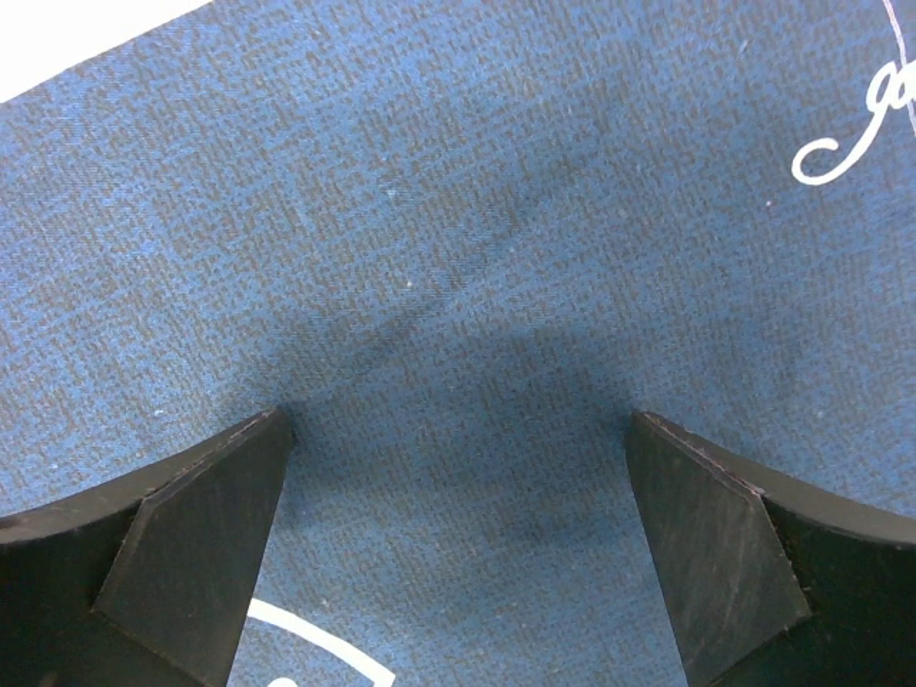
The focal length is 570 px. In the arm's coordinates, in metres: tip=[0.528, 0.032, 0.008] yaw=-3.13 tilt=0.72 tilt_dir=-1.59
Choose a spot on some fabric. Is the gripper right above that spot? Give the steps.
Fabric: at (458, 418)
Spot straight below the gripper: (453, 420)
Gap right in the image ≈ 0.002 m
Gap up in the image ≈ 0.001 m
Image right, in the arm's axes = (cos(yaw), sin(yaw)) = (cos(-3.13), sin(-3.13)) = (-1.000, -0.012)
Image up, in the arm's axes = (-sin(yaw), cos(yaw)) = (0.012, -1.000)
Move = gap right × image right + gap up × image up = 0.002 × (-1.000, -0.012) + 0.001 × (0.012, -1.000) = (-0.002, -0.001) m
Target = tip + move = (0.528, 0.032) + (-0.002, -0.001) = (0.526, 0.031) m
Distance to move = √((-0.002)² + (-0.001)²) = 0.002 m
Lined up (within 0.02 m)? 0.002 < 0.02, so yes
